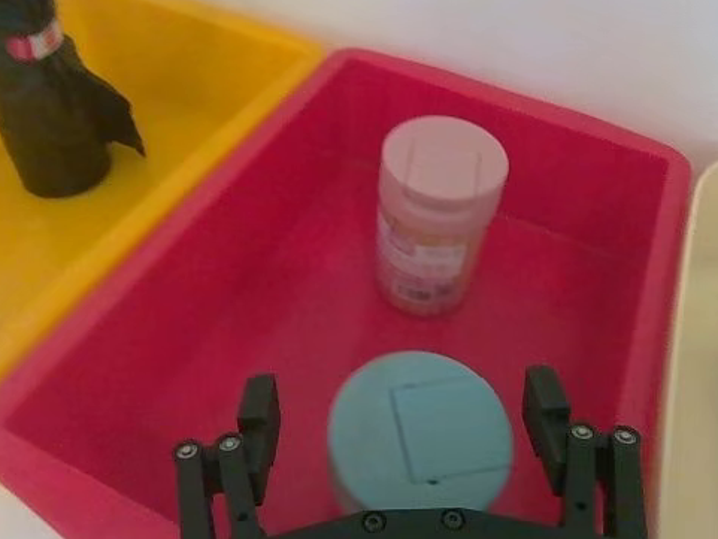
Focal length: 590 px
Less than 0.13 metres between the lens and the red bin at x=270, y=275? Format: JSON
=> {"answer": false}
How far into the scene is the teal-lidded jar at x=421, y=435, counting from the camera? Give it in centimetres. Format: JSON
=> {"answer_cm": 15.6}
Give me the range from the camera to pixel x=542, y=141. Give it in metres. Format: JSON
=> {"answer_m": 0.283}
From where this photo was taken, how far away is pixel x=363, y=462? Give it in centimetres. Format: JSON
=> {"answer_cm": 15.1}
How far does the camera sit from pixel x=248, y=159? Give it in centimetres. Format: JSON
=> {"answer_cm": 24.6}
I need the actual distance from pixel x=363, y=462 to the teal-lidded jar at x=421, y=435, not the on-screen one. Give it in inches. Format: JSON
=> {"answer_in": 0.7}
